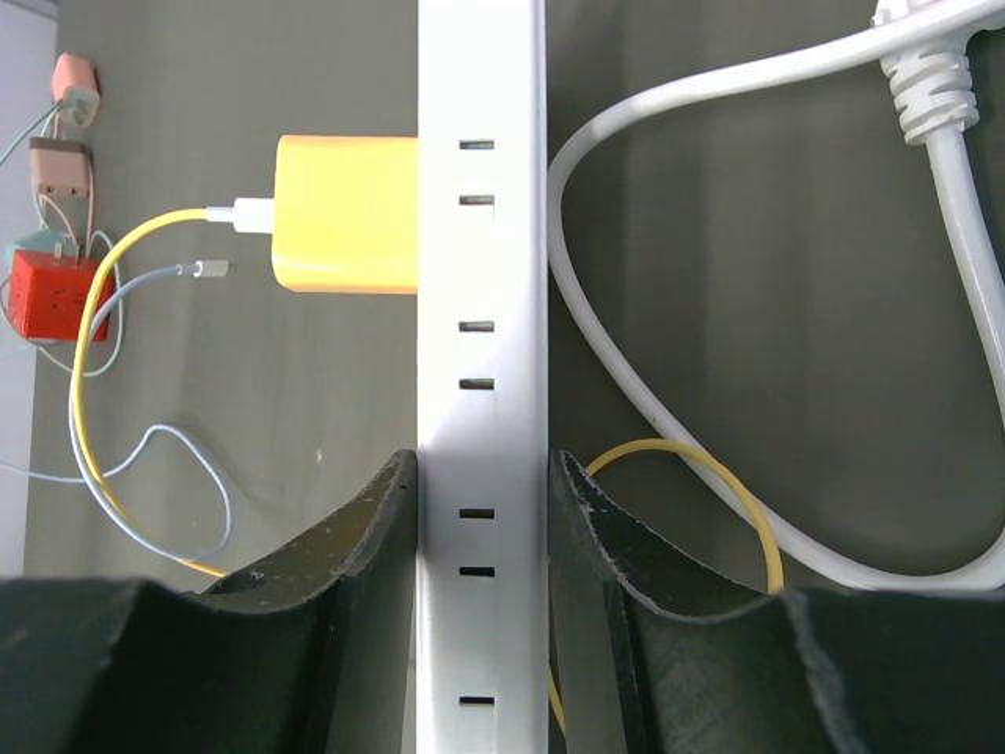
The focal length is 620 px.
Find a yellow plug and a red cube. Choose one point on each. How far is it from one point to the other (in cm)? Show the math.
Yellow plug: at (347, 189), depth ≈ 16.6 cm
Red cube: at (51, 286), depth ≈ 47.9 cm
Gap in the image plane ≈ 31.5 cm
Depth gap = 47.9 - 16.6 = 31.3 cm
Total distance = √(gap in the image plane² + depth gap²) = √(31.5² + 31.3²) = 44.4 cm
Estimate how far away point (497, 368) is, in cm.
14.1
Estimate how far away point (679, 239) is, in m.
0.179
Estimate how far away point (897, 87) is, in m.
0.140
